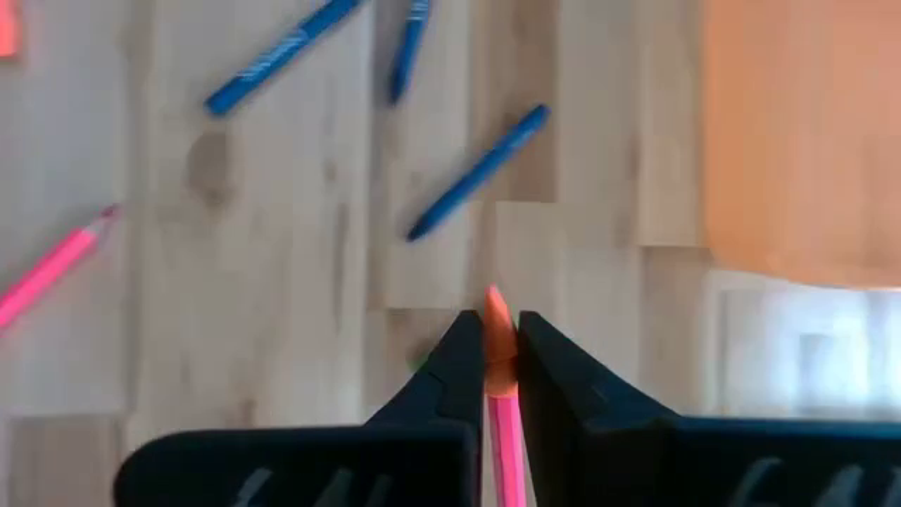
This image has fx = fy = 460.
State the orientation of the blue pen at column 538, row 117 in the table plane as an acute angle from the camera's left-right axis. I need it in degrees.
45

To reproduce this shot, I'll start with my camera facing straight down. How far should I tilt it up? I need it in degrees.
10

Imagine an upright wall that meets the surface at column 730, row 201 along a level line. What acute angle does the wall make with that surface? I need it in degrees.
90

